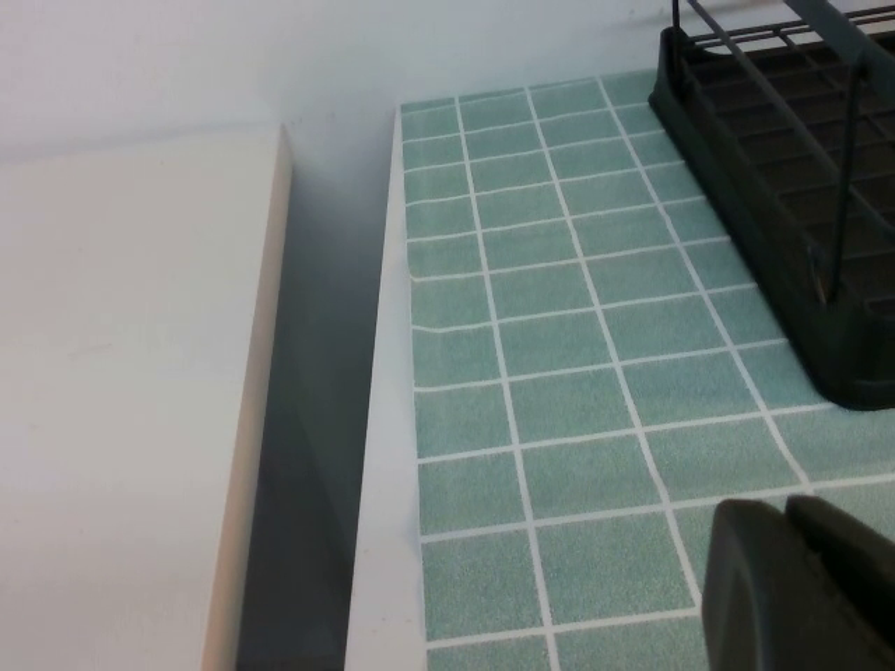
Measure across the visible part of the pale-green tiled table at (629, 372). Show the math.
Real size ≈ 17.3 cm
Edges: (415, 383), (797, 364)
Size in the image = sqrt((797 - 415)^2 + (383 - 364)^2) = 382 px
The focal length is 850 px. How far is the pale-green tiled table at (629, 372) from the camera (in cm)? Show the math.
Depth = focal length * real size / size in the image = 850 * 17.3 / 382 = 38.5 cm
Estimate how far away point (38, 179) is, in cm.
65.2
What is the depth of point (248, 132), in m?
0.670
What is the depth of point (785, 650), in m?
0.077
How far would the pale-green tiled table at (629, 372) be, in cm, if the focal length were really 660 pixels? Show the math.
Depth = focal length * real size / size in the image = 660 * 17.3 / 382 = 29.9 cm
